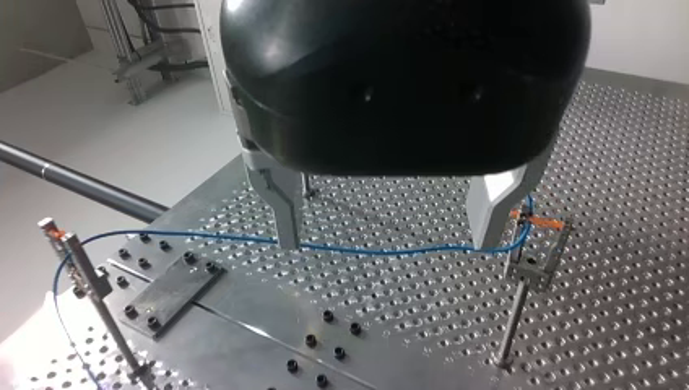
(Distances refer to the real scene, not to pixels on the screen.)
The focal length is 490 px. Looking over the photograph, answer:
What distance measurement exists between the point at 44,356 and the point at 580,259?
1.744 feet

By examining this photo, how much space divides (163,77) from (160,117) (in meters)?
0.34

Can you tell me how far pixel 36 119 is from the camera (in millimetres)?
2258

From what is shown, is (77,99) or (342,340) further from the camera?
(77,99)

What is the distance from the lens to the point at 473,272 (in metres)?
0.51

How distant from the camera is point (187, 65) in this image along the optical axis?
236.8 centimetres

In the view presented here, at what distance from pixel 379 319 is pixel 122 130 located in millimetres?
2008

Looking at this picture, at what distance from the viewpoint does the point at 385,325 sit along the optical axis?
0.46 meters

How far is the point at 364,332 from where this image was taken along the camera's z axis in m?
0.46

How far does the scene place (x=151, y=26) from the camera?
7.394 feet

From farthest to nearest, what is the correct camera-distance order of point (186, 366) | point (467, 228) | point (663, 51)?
point (663, 51), point (467, 228), point (186, 366)

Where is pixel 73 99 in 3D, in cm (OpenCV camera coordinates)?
(-132.2, -51.1, 239.1)

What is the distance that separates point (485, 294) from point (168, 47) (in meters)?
2.28

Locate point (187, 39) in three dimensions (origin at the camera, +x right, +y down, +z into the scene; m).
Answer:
(-0.764, -0.789, 2.357)

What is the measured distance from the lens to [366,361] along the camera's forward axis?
436 mm

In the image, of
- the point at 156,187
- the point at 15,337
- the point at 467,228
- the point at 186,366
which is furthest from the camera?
the point at 156,187

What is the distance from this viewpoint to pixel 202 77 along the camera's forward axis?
99.20 inches

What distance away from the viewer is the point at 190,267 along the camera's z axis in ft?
1.72

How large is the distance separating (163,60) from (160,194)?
0.88 metres

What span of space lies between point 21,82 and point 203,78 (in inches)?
38.29

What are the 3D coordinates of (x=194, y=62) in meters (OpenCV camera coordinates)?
(-0.735, -0.683, 2.361)

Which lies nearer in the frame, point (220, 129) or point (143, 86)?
point (220, 129)

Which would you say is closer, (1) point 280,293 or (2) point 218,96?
(1) point 280,293
